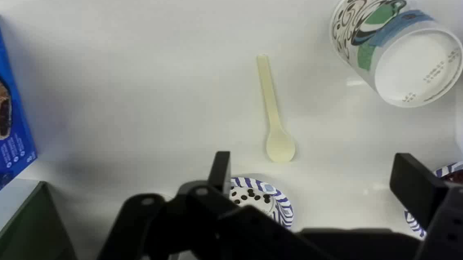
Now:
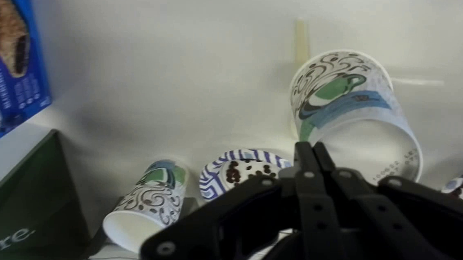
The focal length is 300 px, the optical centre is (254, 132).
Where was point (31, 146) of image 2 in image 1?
[21, 201]
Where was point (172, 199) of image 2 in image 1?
hidden
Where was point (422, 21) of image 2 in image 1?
hidden
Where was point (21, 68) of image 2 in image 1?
[5, 130]
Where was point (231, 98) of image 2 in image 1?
[208, 133]
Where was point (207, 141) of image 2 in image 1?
[191, 174]
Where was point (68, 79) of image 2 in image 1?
[51, 133]
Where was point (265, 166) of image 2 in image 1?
[248, 191]
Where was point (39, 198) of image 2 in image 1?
[32, 251]
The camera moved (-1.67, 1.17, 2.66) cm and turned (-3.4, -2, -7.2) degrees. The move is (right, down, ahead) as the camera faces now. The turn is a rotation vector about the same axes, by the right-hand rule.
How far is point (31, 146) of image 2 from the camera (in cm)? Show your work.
Match in image 1: (21, 201)
Lens distortion: small
Corrected for the turn = (21, 201) rotated by (3.4, 2, 7.2) degrees = (34, 153)
Parallax in y = 153 - 146 = 7 px, too small to triangulate
Depth ≈ 41.7 cm
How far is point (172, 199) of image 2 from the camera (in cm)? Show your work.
Match in image 1: hidden, so can't triangulate
Depth ≈ 38.5 cm
